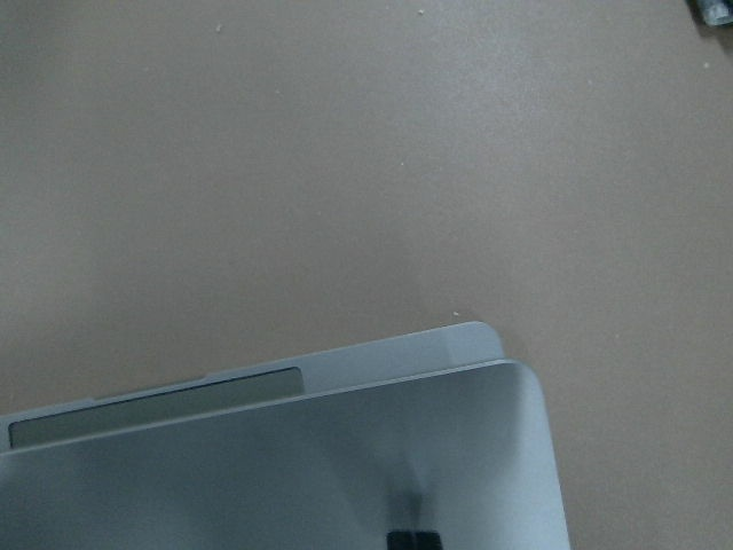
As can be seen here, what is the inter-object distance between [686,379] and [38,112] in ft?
1.067

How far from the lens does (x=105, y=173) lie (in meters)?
0.257

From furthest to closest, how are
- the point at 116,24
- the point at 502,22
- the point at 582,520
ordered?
the point at 116,24 > the point at 502,22 > the point at 582,520

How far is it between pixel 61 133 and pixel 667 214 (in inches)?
11.24

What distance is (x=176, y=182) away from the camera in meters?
0.252

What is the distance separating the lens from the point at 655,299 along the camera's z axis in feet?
0.728

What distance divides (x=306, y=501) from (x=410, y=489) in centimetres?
4.4

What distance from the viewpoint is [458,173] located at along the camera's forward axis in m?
0.238

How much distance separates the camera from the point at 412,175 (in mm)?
240

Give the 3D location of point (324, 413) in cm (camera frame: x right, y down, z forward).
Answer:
(-1.8, 5.9, 22.4)

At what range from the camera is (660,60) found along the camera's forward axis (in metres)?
0.233

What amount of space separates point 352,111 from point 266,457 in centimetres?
15.9

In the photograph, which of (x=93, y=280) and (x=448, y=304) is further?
(x=93, y=280)

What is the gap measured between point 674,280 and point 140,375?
23.8cm

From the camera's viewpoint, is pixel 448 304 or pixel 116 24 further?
pixel 116 24

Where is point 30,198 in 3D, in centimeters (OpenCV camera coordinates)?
(-16.6, -3.7, 26.0)

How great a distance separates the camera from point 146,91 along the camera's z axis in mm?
260

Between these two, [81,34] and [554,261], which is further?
[81,34]

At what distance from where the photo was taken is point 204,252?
24.7cm

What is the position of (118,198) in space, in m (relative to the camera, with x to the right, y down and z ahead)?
(-0.120, -0.036, 0.255)

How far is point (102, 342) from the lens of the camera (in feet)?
0.810

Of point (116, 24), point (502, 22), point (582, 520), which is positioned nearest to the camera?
point (582, 520)

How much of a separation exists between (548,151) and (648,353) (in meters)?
0.096
